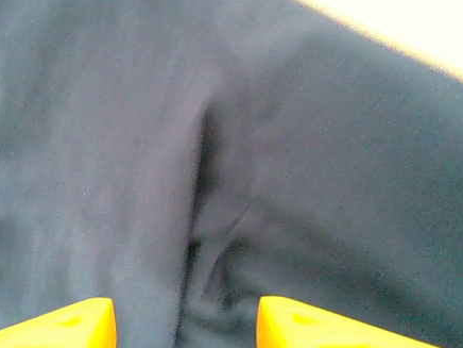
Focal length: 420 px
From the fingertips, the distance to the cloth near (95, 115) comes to 11.8 cm.
